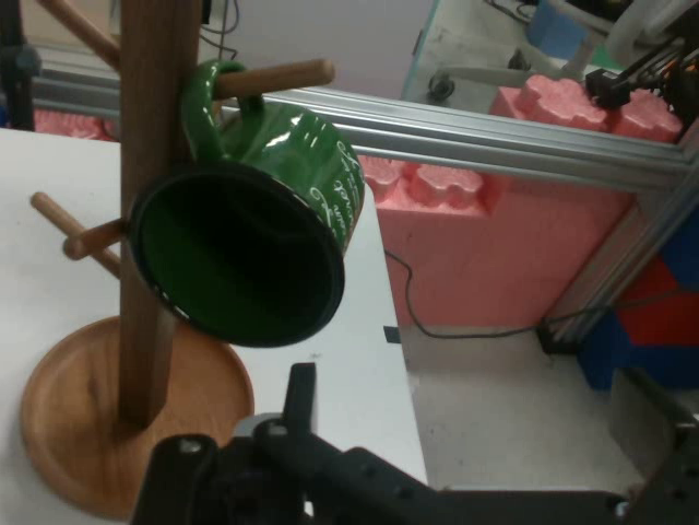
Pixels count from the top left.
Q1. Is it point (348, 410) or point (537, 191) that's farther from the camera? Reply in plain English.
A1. point (537, 191)

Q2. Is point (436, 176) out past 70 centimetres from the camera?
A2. yes

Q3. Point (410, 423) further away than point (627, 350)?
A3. no

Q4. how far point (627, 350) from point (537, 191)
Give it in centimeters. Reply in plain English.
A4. approx 39.3 centimetres

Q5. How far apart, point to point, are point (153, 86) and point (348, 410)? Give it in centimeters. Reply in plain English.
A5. approx 32.9 centimetres

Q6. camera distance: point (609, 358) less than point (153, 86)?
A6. no

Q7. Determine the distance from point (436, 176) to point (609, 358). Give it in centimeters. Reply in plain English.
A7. Best guess: 54.3 centimetres.

